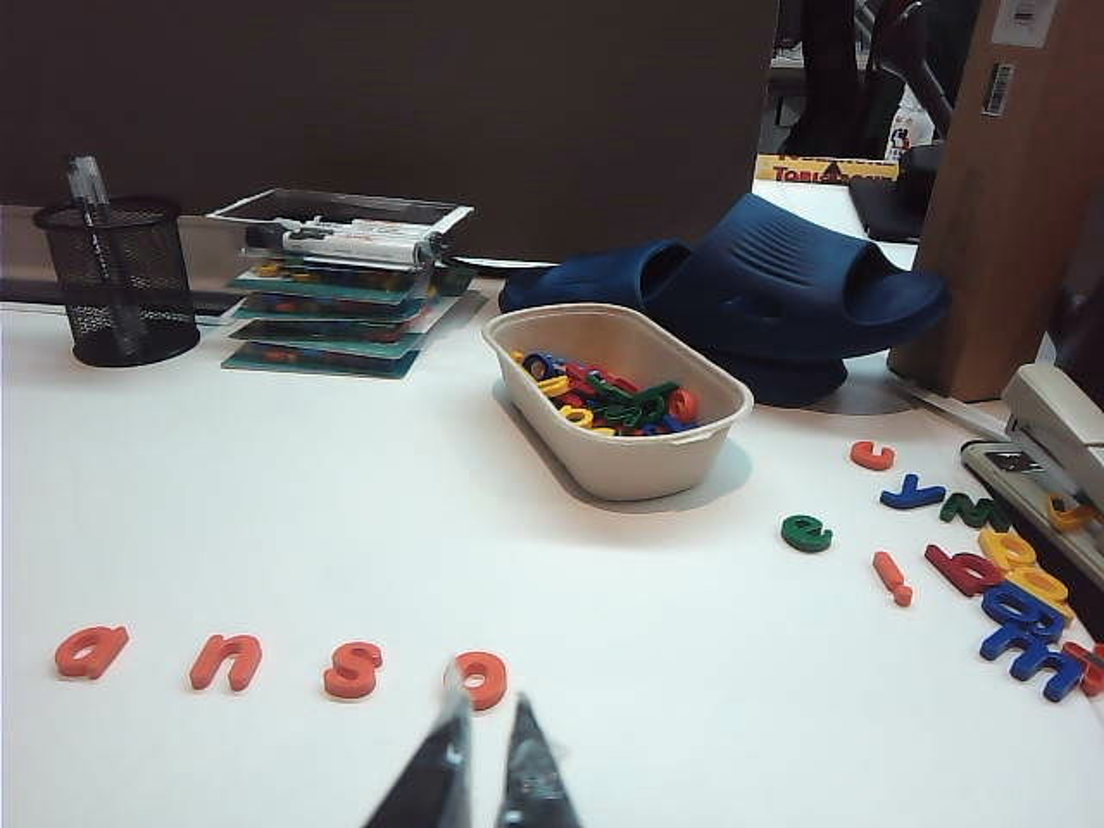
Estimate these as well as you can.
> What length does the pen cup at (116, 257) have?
11.2 centimetres
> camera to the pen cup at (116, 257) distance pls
52.0 centimetres
